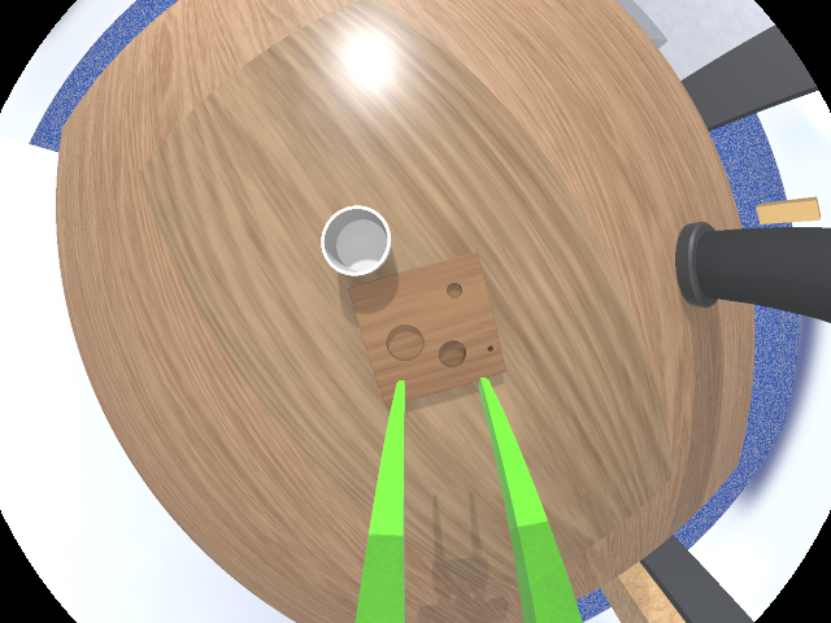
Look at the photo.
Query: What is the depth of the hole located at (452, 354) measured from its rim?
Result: about 0.007 metres
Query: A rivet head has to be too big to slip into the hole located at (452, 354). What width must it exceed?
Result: about 0.019 metres
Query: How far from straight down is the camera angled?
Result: about 7°
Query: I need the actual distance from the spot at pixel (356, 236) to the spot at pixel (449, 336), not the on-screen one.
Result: about 0.090 metres
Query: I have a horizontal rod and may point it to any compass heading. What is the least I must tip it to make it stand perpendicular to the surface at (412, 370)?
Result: about 90°
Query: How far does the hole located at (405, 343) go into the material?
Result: about 0.005 metres
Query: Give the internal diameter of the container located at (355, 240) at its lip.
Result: about 0.037 metres
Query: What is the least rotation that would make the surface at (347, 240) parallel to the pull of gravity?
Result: about 90°
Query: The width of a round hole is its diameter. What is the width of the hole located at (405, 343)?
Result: about 0.025 metres
